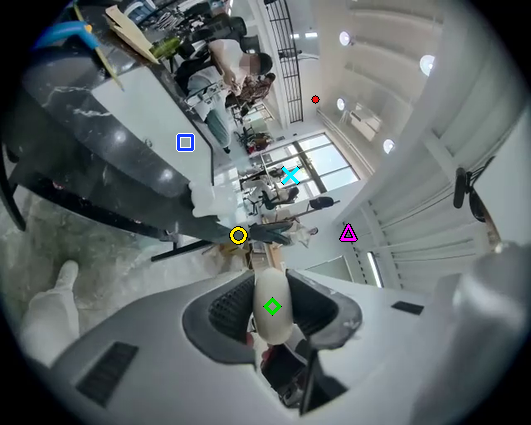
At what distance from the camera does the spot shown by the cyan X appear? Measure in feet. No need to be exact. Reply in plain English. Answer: Around 17 feet.
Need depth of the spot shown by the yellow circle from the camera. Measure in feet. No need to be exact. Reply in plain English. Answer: I'd say 2 feet.
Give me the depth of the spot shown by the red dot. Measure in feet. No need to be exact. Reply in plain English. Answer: The spot shown by the red dot sits about 15 feet away.
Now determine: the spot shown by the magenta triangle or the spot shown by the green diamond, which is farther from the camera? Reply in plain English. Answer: The farther one is the spot shown by the magenta triangle.
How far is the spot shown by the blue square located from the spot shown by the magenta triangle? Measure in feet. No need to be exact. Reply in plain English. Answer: ~15 feet
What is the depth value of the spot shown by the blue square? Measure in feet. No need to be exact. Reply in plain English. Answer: About 1 foot from the camera.
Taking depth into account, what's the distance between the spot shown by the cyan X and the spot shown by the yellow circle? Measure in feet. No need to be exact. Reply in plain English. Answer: Roughly 17 feet in a straight line.
